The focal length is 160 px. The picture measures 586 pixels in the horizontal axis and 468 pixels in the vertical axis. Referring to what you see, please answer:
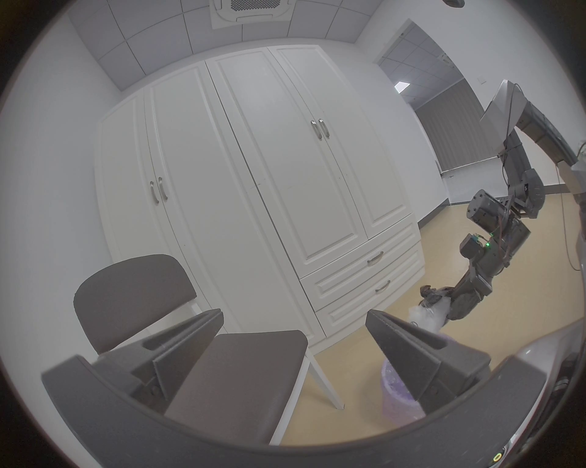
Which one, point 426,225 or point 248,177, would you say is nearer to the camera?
point 248,177

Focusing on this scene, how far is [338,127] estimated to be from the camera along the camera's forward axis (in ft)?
2.332

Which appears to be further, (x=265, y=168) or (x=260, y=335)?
(x=265, y=168)

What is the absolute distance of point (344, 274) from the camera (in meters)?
0.722

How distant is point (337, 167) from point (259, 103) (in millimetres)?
494

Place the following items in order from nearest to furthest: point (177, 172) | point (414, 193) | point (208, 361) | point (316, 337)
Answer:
1. point (208, 361)
2. point (177, 172)
3. point (316, 337)
4. point (414, 193)

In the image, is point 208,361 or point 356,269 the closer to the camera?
point 208,361

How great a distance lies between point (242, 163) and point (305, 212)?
34.2cm

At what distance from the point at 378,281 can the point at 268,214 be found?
0.667 m

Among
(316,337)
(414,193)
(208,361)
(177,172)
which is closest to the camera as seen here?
(208,361)

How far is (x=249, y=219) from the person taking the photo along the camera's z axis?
0.631m

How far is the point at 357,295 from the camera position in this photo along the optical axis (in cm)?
74.6

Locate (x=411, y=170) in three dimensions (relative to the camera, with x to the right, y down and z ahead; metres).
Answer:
(1.419, -0.773, 1.539)

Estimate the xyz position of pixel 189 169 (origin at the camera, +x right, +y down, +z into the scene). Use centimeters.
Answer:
(-43.7, -27.7, 57.1)

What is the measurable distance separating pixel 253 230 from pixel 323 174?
39.9 cm

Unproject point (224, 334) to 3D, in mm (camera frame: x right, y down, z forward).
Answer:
(-236, 347, 468)

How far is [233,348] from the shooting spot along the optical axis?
14.86 inches

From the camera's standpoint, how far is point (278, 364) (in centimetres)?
27.7

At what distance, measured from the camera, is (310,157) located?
0.682 metres

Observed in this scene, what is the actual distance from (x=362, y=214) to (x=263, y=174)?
507 mm

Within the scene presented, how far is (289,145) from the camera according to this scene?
66.0 cm

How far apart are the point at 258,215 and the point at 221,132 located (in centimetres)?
42.0

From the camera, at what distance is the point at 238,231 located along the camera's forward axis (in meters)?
0.623
